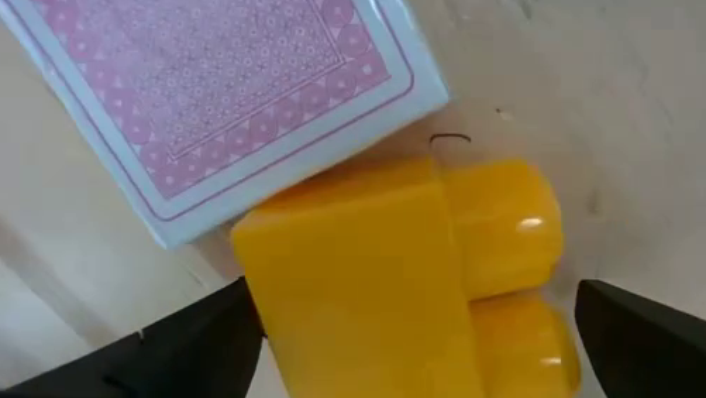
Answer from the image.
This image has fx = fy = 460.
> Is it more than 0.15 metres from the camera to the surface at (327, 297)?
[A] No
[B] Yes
A
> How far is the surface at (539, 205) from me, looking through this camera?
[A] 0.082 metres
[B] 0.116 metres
A
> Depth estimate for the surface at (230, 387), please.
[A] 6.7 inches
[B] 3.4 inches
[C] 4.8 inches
B
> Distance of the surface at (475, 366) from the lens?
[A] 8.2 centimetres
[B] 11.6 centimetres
A
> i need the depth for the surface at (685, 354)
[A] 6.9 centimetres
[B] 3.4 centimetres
A
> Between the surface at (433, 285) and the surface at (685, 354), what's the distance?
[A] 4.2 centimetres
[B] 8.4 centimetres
A
